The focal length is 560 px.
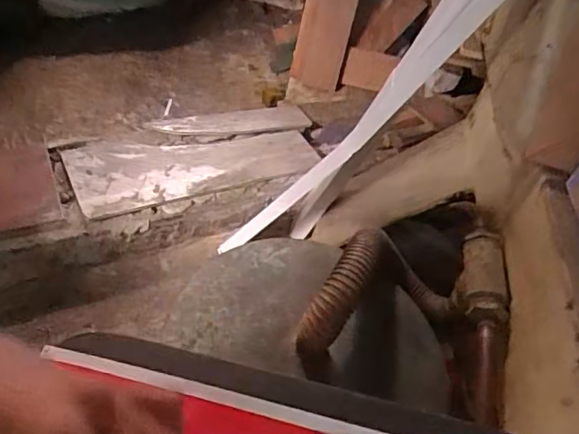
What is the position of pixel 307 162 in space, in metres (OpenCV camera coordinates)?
(0.042, -0.133, 1.363)

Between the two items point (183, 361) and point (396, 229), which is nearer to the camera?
point (183, 361)

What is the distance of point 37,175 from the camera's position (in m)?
1.20

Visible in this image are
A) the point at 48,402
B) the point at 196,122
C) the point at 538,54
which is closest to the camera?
the point at 48,402

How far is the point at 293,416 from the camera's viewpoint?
0.983 ft

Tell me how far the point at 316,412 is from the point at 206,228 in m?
1.02

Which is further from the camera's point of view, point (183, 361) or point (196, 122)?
point (196, 122)

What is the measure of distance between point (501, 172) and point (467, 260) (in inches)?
11.62

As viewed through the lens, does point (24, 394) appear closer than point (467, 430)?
Yes

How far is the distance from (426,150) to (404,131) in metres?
0.34

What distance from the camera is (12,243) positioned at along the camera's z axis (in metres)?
1.10

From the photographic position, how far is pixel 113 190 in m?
1.20

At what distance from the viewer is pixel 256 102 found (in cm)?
177.4

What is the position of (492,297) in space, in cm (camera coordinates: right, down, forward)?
(26.3, 10.4, 77.1)

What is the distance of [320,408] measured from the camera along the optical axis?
0.30 meters

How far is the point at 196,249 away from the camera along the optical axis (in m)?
1.32

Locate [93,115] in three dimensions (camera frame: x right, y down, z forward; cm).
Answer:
(-56.2, -29.2, 154.2)

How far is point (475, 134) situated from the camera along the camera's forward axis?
1098 mm

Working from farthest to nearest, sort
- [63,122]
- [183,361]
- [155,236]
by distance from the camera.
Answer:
1. [63,122]
2. [155,236]
3. [183,361]

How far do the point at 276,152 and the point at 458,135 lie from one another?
44.5 cm

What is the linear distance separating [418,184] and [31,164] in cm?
85.1

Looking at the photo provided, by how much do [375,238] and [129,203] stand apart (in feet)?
2.01

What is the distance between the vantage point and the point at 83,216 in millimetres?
1163
